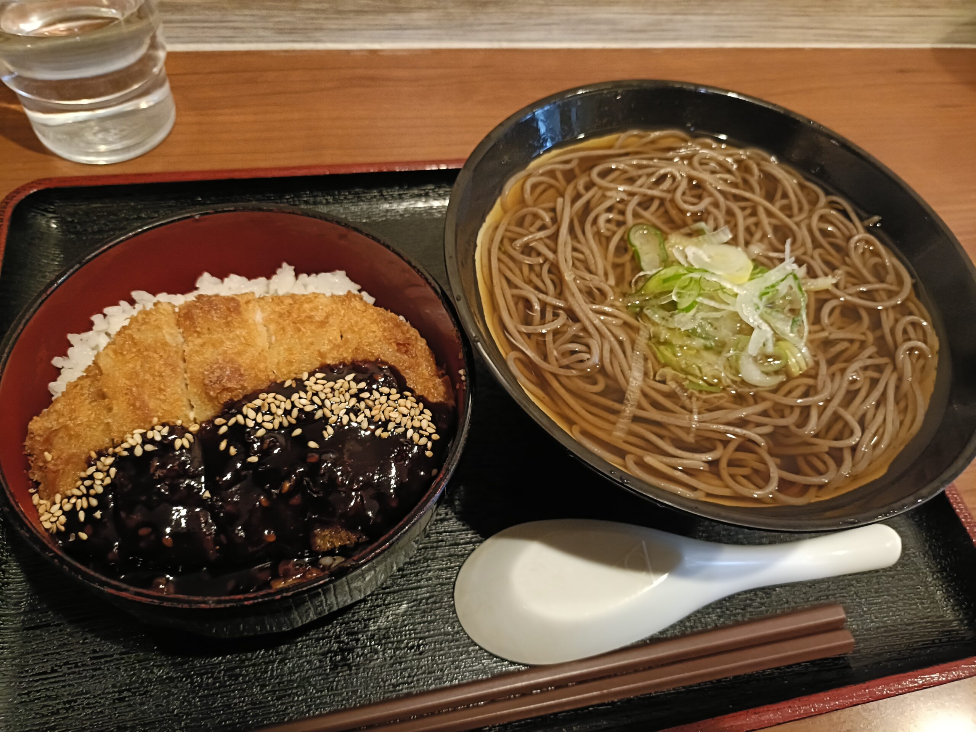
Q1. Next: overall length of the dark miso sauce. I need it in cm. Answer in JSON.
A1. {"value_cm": 12.4}

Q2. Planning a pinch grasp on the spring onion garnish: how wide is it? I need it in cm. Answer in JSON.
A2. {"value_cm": 5.4}

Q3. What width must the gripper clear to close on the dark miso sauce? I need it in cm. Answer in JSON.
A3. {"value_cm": 5.8}

